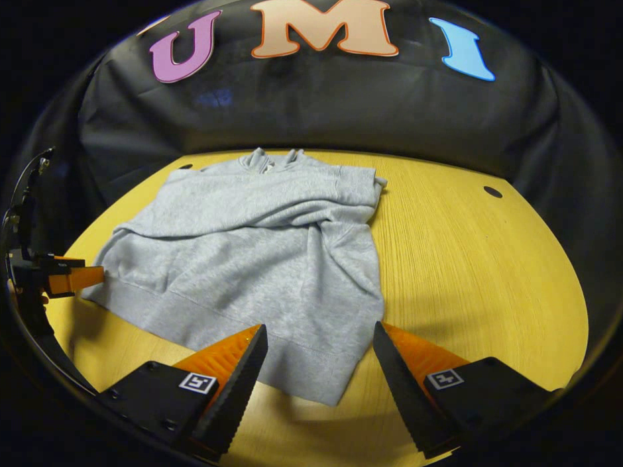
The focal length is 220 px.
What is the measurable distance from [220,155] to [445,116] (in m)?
0.662

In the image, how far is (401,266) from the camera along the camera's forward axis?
0.736 ft

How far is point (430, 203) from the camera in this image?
32.9 centimetres

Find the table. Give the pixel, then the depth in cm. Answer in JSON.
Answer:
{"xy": [478, 274], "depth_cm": 20.1}

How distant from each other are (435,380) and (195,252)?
260 mm

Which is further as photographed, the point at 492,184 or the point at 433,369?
the point at 492,184

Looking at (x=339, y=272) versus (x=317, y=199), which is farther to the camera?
(x=317, y=199)

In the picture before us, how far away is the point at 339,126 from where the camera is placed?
494 mm

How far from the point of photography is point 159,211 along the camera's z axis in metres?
0.281

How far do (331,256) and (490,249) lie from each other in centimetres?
24.3

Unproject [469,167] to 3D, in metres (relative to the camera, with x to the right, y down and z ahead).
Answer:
(0.457, -0.225, 0.465)

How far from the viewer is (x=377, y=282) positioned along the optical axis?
0.201 metres

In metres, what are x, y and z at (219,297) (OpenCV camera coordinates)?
(-0.090, 0.069, 0.183)

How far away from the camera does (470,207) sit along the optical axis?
0.321 metres

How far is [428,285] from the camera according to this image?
0.654ft

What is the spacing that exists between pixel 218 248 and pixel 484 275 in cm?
32.8

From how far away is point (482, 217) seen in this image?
0.962 ft

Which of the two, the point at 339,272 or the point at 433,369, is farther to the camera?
the point at 339,272
